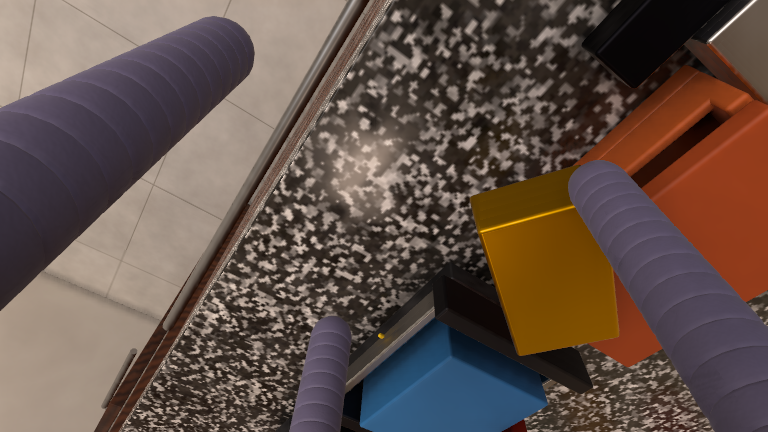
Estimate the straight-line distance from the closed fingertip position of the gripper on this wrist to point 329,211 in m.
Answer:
0.14

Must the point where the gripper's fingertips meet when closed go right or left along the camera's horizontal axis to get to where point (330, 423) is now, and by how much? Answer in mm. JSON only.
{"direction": "left", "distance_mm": 18}

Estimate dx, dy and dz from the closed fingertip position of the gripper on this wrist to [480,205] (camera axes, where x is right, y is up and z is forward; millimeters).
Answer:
(41, -1, 35)

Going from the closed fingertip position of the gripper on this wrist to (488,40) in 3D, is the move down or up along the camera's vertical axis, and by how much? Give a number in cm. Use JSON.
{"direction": "up", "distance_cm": 8.4}

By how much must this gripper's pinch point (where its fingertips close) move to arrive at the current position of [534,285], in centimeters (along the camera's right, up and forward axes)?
(6.5, -3.6, 3.7)

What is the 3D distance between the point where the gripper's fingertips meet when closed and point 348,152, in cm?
11.4

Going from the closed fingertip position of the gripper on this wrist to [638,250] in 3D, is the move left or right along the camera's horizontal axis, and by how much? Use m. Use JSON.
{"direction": "right", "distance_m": 0.057}

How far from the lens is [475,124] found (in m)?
0.23

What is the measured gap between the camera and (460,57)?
0.701ft

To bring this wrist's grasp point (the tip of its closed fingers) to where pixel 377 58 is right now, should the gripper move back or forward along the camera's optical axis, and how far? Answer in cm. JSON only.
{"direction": "forward", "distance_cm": 7.5}

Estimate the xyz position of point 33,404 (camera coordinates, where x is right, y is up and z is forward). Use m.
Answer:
(-1.143, -0.615, 1.331)

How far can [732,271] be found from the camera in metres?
0.21

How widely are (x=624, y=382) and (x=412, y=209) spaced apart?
0.882ft

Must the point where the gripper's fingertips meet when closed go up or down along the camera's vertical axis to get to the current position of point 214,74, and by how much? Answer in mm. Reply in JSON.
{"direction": "up", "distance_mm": 24}

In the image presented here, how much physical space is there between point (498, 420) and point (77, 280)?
188.5cm

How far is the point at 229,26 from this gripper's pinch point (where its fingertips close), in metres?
0.07

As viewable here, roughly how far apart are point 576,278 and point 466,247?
114mm

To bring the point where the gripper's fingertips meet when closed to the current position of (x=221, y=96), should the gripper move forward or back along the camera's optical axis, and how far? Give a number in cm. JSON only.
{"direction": "back", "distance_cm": 5.0}

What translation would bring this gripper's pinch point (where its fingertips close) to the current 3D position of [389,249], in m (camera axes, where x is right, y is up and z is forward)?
(0.003, -0.029, 0.149)

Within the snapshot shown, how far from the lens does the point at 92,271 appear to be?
5.286 ft
